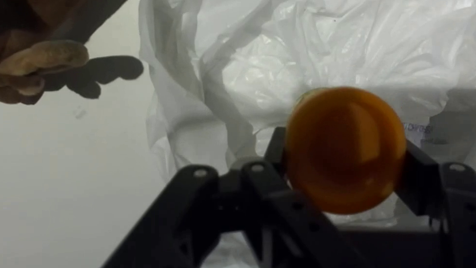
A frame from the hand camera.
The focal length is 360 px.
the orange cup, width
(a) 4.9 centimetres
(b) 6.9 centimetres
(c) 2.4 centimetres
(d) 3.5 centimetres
(a) 4.9 centimetres
